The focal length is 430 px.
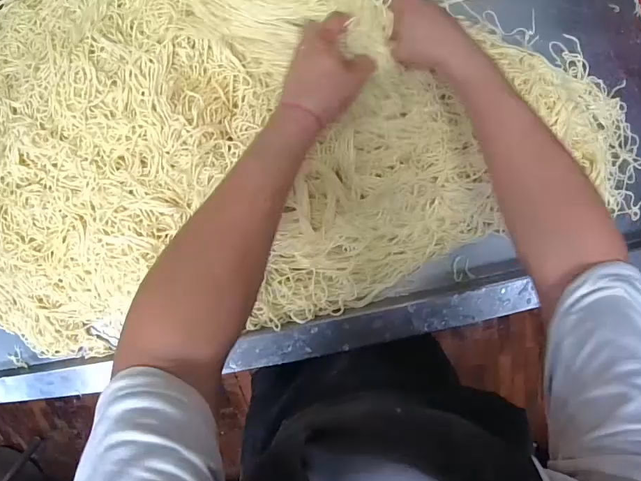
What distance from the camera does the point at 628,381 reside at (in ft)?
0.67

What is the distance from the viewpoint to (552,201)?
1.062 ft

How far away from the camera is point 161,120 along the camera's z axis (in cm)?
45.9

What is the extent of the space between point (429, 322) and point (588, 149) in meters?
0.33

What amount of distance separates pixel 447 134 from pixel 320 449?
353 mm

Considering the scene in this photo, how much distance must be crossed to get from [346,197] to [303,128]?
0.436 ft

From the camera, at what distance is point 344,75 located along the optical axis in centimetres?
38.1

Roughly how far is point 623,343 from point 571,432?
0.229ft

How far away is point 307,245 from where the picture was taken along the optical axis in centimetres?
51.4

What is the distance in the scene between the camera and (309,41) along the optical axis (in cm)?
38.6

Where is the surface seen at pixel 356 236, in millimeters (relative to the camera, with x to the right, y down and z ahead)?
(43, -5, 524)

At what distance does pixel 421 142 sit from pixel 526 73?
163 mm

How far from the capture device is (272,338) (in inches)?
22.13

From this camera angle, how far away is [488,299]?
1.806 feet

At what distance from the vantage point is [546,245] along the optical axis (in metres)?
0.33

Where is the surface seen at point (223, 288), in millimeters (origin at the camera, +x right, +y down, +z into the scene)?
(-73, 35, 317)

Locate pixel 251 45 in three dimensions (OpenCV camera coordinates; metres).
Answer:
(-0.081, -0.226, 0.459)

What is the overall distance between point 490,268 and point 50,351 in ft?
2.29
